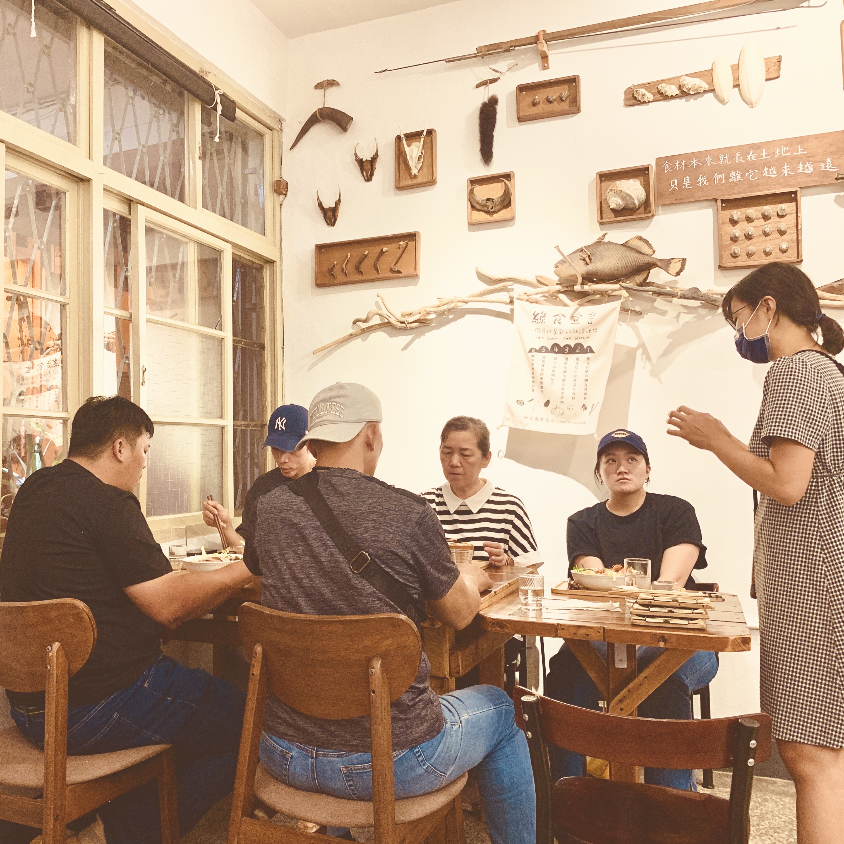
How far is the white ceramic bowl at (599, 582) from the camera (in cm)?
222.9
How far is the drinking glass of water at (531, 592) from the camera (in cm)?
203.3
